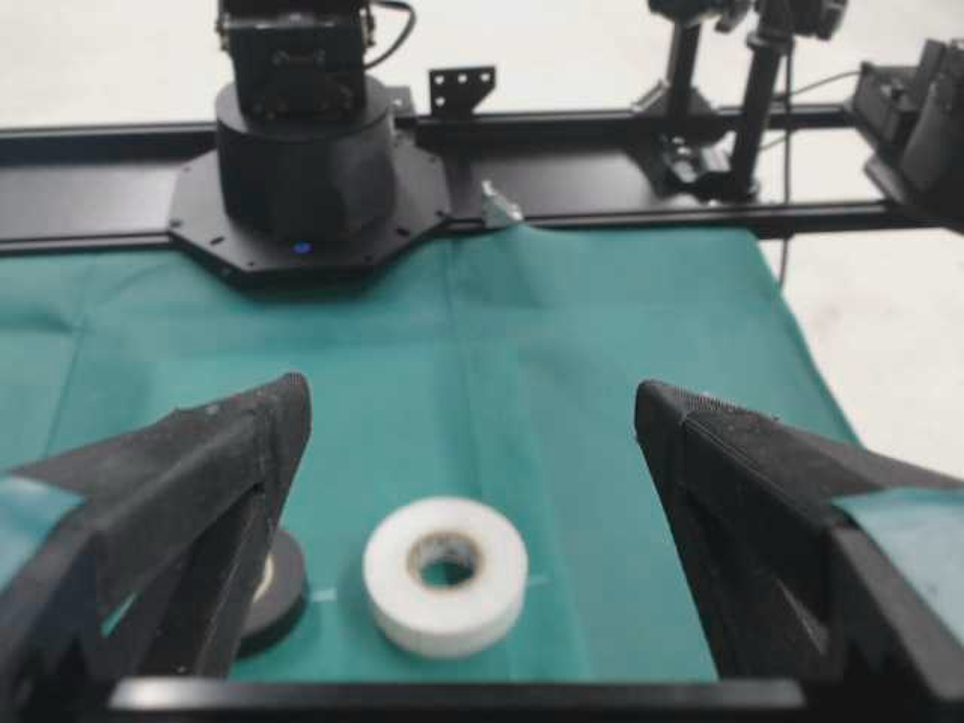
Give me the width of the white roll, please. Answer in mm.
76 mm.
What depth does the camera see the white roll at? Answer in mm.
436 mm.
